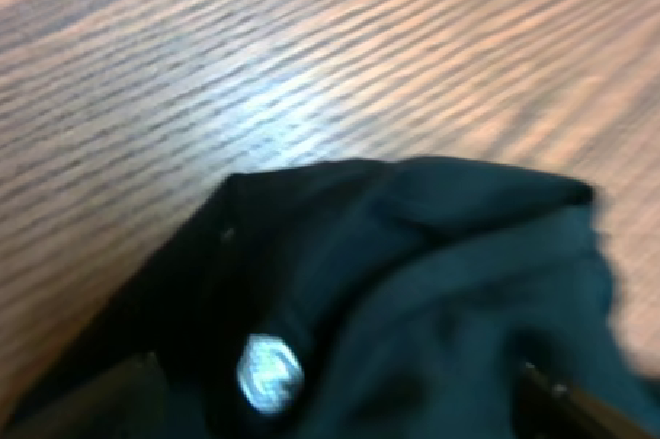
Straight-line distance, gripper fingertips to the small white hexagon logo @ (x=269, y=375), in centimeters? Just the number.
4.0
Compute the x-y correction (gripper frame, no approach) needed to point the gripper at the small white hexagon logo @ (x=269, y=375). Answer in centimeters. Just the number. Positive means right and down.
(-1.9, 2.5)
